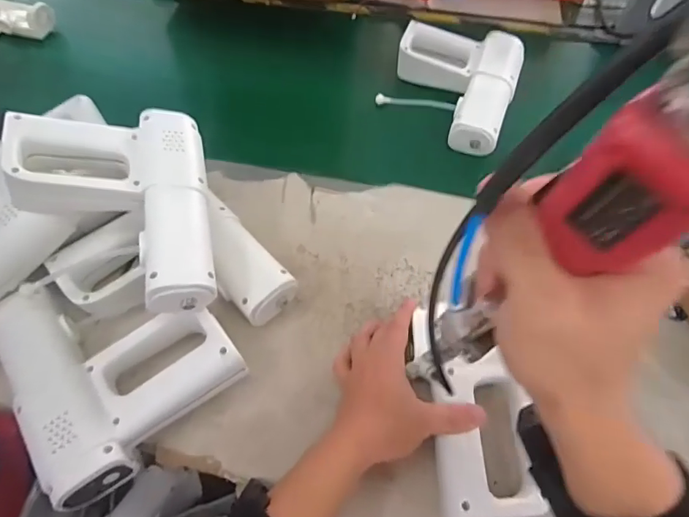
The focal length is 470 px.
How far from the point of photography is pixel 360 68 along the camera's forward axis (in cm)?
86.2

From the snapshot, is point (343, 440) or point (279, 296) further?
point (279, 296)

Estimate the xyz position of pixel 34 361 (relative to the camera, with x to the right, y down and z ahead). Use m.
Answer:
(-0.285, 0.092, 0.437)

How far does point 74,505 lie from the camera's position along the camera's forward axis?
1.340 ft

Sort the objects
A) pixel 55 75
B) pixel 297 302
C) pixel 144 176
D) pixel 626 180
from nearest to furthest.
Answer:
pixel 626 180, pixel 144 176, pixel 297 302, pixel 55 75

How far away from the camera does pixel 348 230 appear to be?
0.57 meters

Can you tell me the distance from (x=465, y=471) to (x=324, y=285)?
225 mm

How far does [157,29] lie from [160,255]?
0.70 m

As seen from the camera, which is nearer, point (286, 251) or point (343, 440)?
point (343, 440)

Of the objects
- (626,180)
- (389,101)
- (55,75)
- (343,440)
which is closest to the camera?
(626,180)

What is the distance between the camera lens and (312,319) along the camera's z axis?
1.695 ft

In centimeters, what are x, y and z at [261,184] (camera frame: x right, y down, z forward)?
(-10.9, -9.9, 60.0)

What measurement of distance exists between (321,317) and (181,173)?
0.689 feet

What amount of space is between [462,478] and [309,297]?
224 mm

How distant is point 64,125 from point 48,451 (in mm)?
299

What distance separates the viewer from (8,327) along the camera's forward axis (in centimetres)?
46.2

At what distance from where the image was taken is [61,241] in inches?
19.40

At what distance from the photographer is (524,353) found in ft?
0.66

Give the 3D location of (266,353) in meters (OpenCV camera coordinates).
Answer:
(-0.081, 0.094, 0.496)

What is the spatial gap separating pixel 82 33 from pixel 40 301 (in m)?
0.63

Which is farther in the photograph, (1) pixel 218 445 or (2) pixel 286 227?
(2) pixel 286 227

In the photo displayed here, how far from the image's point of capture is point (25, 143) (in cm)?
43.0

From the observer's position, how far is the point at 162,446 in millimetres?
458
